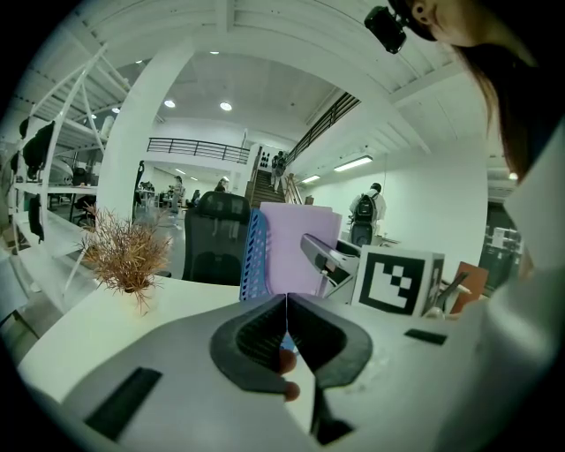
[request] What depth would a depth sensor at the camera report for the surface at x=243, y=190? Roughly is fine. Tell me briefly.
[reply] The depth is 2.6 m.
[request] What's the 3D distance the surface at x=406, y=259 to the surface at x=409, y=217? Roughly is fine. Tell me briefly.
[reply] Around 2.8 m, point to point.
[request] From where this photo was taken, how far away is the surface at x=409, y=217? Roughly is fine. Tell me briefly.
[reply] It's 1.9 m away.
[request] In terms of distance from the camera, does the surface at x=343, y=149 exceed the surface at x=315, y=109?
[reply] no
